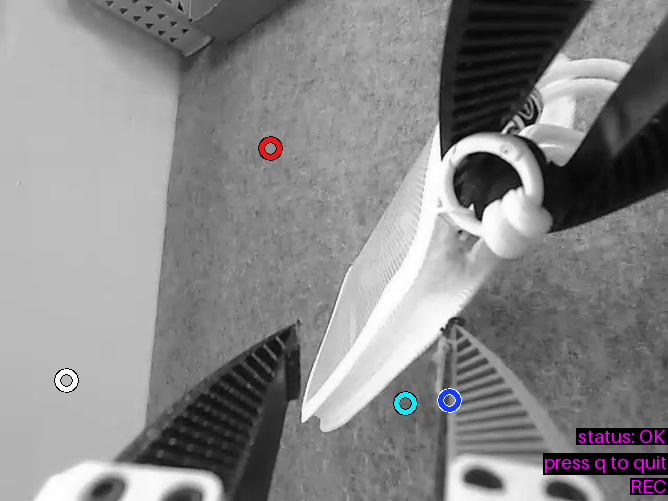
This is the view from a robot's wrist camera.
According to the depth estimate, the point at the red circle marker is 16.4 in from the camera.
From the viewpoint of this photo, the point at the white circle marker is 18.3 in away.
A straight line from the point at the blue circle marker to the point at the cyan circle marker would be 9.1 in long.
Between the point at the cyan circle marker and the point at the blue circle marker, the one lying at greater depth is the point at the cyan circle marker.
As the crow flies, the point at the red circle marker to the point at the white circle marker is 12.0 in.
